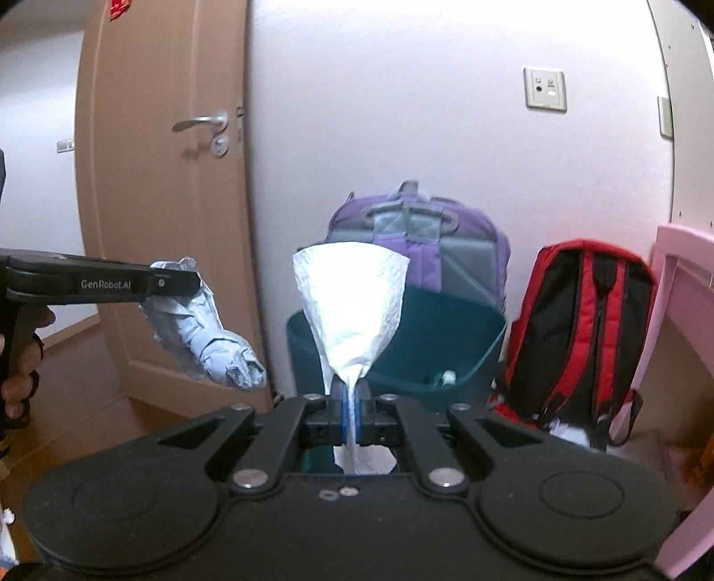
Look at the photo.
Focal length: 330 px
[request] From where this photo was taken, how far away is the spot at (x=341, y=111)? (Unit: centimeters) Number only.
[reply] 66.5
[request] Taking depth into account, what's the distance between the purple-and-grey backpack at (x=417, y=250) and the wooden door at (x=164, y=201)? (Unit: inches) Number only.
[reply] 29.1
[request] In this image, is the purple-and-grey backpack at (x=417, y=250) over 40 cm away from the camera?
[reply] yep
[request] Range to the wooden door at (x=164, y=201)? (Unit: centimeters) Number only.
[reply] 81.1
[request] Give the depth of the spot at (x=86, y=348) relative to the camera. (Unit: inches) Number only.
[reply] 61.8
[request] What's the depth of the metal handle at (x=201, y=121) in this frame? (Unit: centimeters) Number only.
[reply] 65.5
